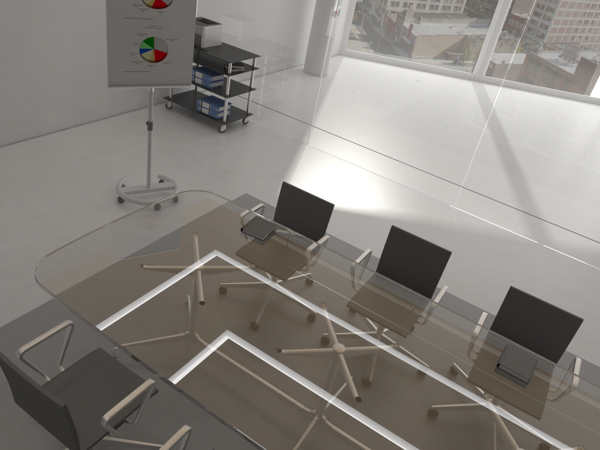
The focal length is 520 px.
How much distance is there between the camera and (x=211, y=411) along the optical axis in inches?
82.6

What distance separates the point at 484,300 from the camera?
427 cm

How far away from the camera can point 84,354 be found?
3106mm

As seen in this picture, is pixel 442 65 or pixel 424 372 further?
pixel 442 65

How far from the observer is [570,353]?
390 centimetres

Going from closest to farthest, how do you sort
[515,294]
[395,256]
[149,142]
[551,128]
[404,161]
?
[515,294] → [395,256] → [149,142] → [551,128] → [404,161]

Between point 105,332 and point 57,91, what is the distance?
12.4ft

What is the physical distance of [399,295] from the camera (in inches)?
116

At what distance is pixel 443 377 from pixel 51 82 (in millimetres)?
4646

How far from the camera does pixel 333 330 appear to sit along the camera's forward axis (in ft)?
8.58

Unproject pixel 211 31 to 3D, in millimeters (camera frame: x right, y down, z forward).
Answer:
(-1011, -2199, 5919)

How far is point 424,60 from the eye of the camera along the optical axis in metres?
5.16

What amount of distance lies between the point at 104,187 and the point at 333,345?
3055mm

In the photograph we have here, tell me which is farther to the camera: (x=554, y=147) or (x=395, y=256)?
(x=554, y=147)

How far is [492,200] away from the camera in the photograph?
533cm

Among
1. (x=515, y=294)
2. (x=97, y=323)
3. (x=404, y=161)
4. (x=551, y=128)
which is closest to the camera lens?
(x=97, y=323)

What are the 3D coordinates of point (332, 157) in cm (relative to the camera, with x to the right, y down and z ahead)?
(38, -79, 611)

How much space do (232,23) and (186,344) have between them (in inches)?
191

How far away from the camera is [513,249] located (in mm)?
5057

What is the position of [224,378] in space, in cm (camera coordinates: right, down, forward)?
(-32, 66, 224)

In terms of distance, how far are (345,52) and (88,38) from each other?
105 inches

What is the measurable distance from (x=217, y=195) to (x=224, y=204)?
12cm

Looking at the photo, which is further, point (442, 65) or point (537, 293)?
point (442, 65)
